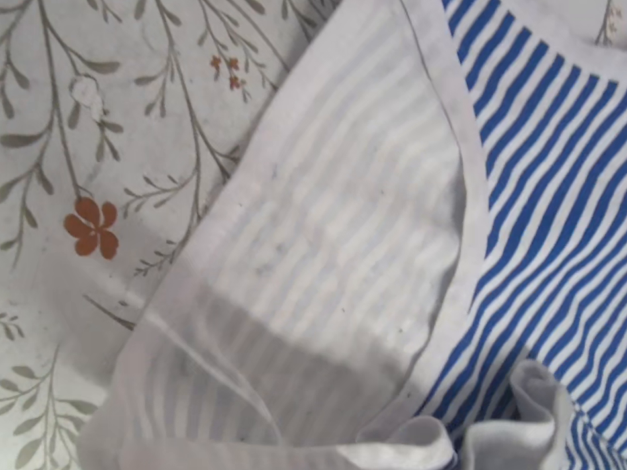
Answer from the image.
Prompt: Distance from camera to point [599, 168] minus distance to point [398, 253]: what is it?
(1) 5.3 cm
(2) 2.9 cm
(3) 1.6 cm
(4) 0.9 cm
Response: (1)

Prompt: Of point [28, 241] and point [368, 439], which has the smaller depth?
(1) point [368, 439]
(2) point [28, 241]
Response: (2)

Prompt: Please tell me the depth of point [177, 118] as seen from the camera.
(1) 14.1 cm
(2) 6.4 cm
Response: (1)

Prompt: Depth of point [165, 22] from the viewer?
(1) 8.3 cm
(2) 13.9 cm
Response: (2)

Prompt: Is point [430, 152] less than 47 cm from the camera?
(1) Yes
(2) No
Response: (1)

